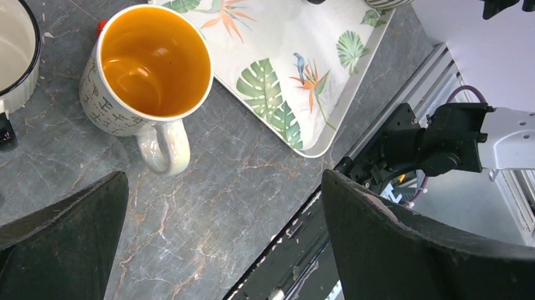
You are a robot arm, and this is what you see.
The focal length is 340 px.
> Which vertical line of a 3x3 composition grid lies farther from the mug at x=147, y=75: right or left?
Right.
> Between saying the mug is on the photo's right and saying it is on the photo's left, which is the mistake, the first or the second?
The first.
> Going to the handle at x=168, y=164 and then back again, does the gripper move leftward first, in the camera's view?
Yes.
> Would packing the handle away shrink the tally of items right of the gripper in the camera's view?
No.
